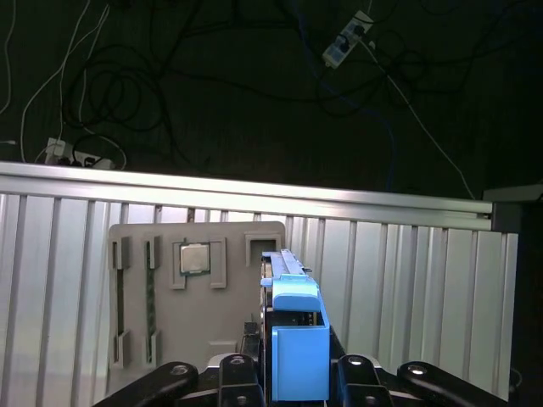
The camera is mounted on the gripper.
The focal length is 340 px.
**Taking error as where the robot ended minus where it should be, in image x increasing rightward: if it should be at the chip at 193,258 but ended at the disk, is the error positive or negative?**
Positive

**If this photo were flipped top to bottom, would the chip at 193,258 appear to the left or right of the disk?**
Left

**If the items were numbered upward starting from the bottom of the picture, which of the disk or the power strip gets the smaller number?**
The disk

**With two side-by-side cameras at this spot, which would have the smaller pixel offset between views: the disk or the power strip?**
The power strip

